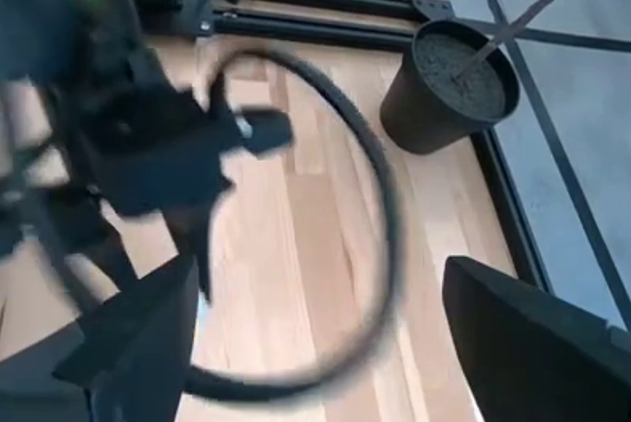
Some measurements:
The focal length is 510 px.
Which way, and how far, should the hand shift sideways to be centered on the plant pot at [447, 84] (m)? Answer: right 0.160
Advance the TCP 0.6 meters along its approach direction: would it remain short of the plant pot at [447, 84]? Answer: no
